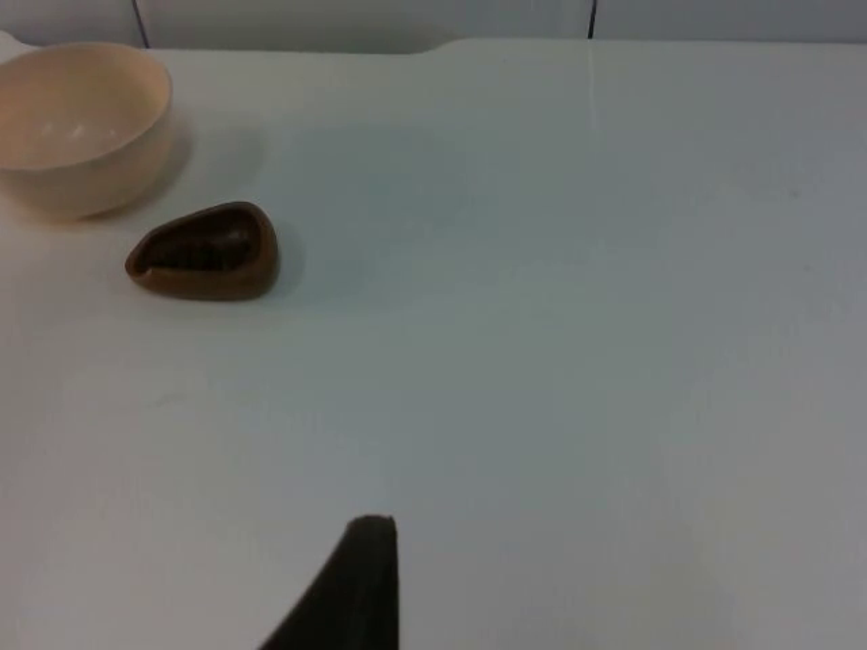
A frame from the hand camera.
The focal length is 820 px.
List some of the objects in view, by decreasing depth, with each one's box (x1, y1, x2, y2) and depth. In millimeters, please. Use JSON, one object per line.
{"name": "beige bowl", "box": [0, 43, 172, 218], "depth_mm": 629}
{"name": "brown wooden bowl", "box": [125, 202, 279, 301], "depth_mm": 534}

